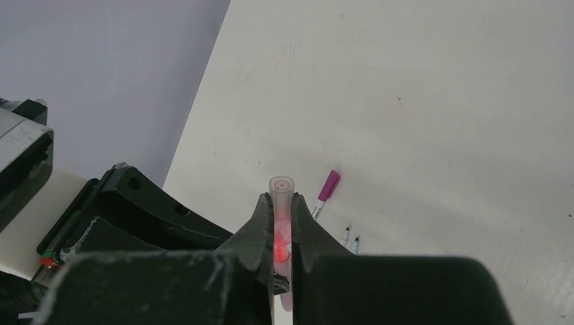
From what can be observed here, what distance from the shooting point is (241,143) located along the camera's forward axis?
1.725ft

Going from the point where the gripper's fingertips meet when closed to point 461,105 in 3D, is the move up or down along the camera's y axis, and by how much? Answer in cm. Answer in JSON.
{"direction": "up", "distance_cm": 8.0}

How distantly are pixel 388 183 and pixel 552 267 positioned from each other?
15.2cm

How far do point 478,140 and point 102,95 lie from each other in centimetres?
69.0

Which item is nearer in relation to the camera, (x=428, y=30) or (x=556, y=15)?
(x=556, y=15)

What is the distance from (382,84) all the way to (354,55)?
0.226 ft

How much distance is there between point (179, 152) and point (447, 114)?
0.554 meters

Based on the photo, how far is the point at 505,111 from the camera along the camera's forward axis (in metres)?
0.273

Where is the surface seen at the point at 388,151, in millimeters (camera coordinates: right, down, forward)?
(118, -16, 341)

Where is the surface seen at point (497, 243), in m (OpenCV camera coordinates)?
(0.185, 0.069, 0.255)

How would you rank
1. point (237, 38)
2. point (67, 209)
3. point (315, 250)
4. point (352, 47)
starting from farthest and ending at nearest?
1. point (237, 38)
2. point (352, 47)
3. point (67, 209)
4. point (315, 250)

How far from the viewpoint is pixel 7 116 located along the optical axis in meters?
0.122

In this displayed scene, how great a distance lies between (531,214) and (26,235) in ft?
1.134

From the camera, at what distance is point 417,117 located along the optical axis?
12.88 inches

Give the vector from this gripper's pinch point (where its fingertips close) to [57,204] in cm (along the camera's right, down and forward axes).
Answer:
(-12.0, 0.3, 0.3)

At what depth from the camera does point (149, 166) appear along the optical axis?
74.1 centimetres

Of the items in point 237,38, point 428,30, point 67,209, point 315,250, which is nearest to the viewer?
point 315,250

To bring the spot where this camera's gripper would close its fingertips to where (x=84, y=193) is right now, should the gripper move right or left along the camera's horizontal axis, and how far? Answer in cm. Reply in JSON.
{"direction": "left", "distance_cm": 11.4}

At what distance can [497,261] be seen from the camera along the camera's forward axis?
252mm

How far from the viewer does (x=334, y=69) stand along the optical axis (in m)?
0.421

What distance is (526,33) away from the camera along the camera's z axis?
27.6cm

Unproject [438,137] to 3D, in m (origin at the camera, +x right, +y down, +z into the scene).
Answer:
(0.159, -0.030, 0.307)

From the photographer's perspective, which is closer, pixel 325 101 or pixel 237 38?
pixel 325 101

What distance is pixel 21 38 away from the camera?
51.4 cm

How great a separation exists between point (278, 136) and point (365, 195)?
179 millimetres

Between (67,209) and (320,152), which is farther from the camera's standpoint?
(320,152)

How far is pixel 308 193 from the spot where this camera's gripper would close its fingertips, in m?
0.257
